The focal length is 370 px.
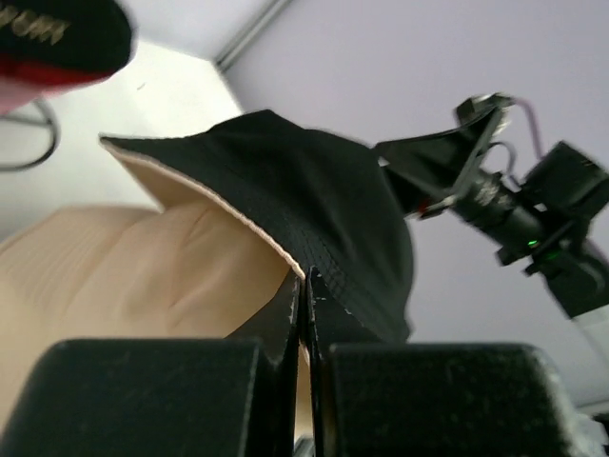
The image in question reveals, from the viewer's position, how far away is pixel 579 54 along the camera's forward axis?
23.76 inches

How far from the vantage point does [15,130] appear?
406 millimetres

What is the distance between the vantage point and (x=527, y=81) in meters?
0.640

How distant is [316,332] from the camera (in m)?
0.085

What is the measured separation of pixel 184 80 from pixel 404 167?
551 mm

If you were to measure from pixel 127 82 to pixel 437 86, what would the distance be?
1.781 feet

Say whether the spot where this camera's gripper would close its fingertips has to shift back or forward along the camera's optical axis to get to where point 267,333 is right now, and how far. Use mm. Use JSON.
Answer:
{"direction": "back", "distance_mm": 65}

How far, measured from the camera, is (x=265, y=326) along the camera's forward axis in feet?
0.293

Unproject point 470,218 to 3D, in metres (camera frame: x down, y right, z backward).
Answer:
(-0.007, 0.171, -0.384)

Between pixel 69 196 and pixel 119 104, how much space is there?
198 mm

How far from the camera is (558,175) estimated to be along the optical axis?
0.354 meters

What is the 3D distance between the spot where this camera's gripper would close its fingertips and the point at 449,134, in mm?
249

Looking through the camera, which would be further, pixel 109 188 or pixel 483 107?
pixel 109 188

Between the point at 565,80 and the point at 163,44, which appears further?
the point at 163,44

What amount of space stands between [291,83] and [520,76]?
44.9 centimetres

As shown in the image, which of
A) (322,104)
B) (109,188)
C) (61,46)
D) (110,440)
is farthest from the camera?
(322,104)

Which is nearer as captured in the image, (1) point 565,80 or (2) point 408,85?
(1) point 565,80

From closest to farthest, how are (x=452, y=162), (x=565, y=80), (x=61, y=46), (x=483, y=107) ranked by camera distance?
1. (x=61, y=46)
2. (x=452, y=162)
3. (x=483, y=107)
4. (x=565, y=80)

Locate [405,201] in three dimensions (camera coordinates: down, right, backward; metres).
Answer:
(-0.024, 0.098, -0.362)

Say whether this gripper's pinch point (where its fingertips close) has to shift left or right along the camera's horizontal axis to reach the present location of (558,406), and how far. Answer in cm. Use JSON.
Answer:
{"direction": "right", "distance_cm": 2.4}

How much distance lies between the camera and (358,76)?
765 mm

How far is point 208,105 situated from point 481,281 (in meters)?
0.644

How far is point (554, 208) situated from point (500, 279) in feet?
1.307

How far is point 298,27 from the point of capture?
0.799 metres

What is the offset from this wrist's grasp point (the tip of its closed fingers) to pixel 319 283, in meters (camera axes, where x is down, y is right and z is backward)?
(0.001, 0.007, 0.025)

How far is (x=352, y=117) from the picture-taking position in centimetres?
78.7

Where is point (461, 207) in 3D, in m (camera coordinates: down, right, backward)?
(-0.019, 0.158, -0.375)
